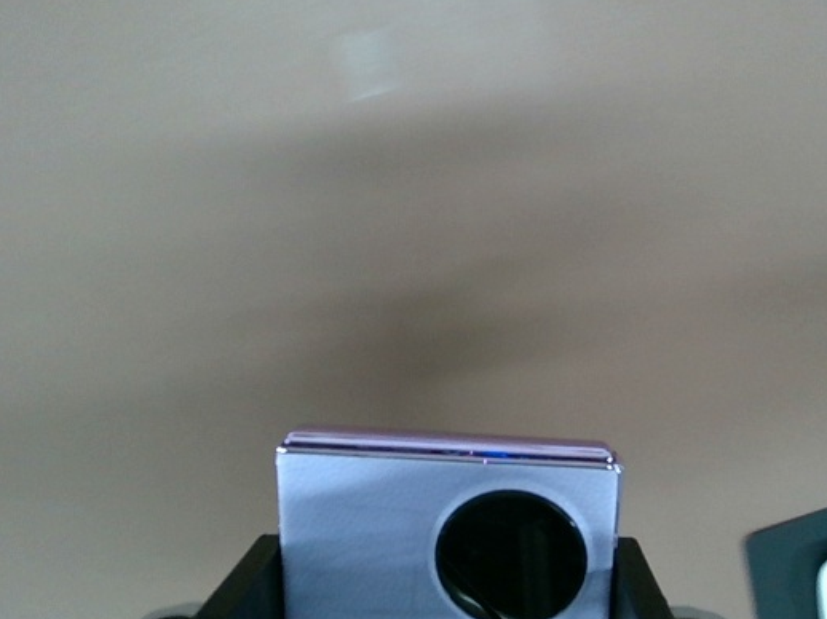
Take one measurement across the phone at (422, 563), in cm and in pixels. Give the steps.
Physical size: about 7.3 cm
Endpoints: (283, 563), (612, 563)
Apparent size = 612 - 283 = 329 px
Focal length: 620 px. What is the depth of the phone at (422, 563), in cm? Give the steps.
Distance = focal length * physical size / apparent size = 620 * 7.3 / 329 = 13.8 cm
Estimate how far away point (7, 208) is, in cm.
31.3
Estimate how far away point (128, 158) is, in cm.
30.9
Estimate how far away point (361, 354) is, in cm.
36.6
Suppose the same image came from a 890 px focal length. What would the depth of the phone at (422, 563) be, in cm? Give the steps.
Distance = focal length * physical size / apparent size = 890 * 7.3 / 329 = 19.7 cm
